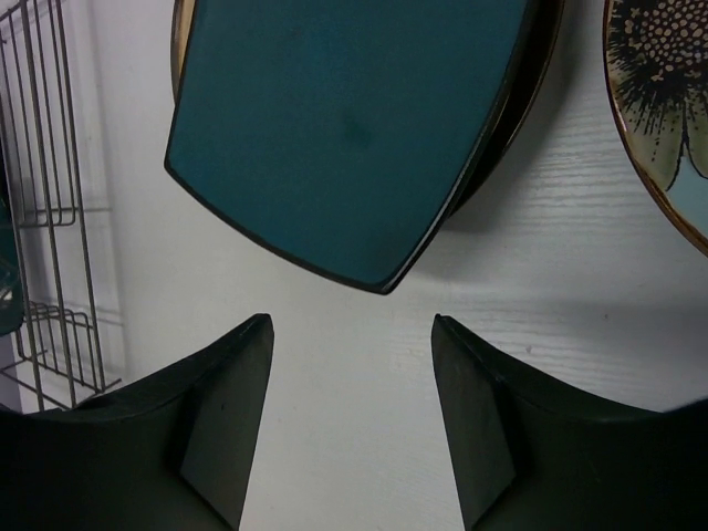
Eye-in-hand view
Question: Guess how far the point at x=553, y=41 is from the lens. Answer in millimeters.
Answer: about 147 millimeters

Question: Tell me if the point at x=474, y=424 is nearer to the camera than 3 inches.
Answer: no

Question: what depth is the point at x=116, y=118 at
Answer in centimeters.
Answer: about 36.9 centimeters

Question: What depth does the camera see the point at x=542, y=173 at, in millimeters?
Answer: about 183 millimeters

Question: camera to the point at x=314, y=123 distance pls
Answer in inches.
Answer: about 7.9 inches

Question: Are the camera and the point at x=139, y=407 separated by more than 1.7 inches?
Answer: yes

